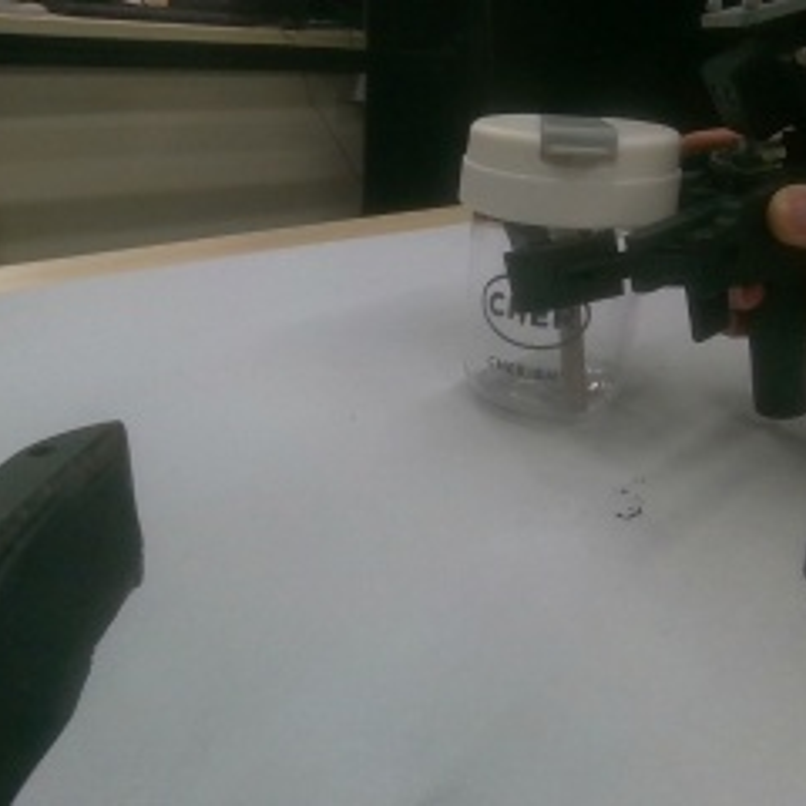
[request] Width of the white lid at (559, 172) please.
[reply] roughly 3.6 cm
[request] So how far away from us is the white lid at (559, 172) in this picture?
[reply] roughly 25.2 cm
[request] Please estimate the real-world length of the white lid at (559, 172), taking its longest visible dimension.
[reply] roughly 7.7 cm
